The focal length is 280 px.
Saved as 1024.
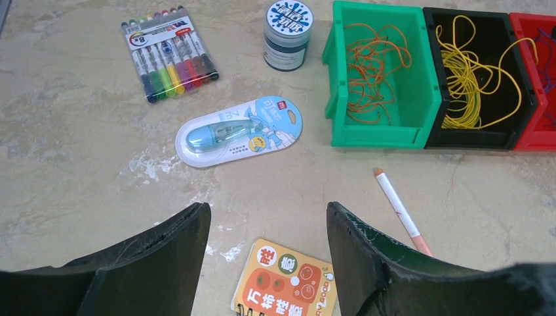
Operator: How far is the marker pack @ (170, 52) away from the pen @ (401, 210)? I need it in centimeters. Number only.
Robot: 37.8
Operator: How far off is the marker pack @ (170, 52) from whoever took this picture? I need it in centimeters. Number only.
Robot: 39.5
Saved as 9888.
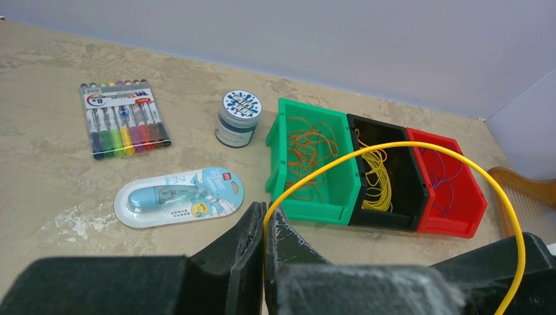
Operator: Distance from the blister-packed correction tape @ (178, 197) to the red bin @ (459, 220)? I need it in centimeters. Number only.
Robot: 47.1
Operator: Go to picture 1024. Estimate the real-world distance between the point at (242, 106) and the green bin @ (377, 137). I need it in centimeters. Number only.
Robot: 18.2
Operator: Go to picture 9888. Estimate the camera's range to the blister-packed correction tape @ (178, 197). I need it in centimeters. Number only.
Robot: 37.0
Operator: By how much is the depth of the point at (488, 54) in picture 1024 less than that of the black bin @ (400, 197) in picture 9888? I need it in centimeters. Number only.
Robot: 8.6
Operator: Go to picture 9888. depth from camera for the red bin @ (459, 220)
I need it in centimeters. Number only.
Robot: 49.6
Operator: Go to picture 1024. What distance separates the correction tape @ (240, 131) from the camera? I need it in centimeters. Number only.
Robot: 36.1
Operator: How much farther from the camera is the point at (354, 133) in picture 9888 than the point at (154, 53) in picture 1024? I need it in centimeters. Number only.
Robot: 6.1
